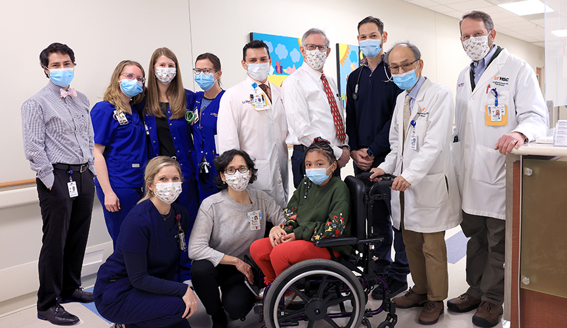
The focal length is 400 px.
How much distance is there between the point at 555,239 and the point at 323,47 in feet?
5.55

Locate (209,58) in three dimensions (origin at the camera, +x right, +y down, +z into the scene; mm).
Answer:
(-545, -776, 2902)

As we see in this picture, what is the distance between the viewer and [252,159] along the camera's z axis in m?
2.61

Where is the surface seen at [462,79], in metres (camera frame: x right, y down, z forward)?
(1.11, -0.53, 2.46)

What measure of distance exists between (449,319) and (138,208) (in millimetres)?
1914

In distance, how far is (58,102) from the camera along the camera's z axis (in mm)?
2574

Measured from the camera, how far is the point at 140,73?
271 centimetres

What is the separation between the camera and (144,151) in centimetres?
273

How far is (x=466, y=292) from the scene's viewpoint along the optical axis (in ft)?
8.25

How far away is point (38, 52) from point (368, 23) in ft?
7.70

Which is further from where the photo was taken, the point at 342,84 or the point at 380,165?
the point at 342,84

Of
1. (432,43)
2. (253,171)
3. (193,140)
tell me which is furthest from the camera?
(432,43)

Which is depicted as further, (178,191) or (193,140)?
(193,140)

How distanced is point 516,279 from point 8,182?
3.15 m

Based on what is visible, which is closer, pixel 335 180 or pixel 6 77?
pixel 335 180

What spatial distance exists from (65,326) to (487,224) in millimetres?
2663

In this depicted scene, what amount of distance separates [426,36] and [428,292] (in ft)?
18.9

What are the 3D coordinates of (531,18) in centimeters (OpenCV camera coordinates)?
(527, -309, 843)

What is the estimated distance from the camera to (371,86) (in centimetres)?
275

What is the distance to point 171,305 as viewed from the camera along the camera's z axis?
6.74 ft

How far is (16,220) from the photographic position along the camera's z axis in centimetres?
281

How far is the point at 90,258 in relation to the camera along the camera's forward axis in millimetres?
3152

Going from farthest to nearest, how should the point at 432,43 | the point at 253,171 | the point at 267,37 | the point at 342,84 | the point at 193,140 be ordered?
the point at 432,43 → the point at 342,84 → the point at 267,37 → the point at 193,140 → the point at 253,171
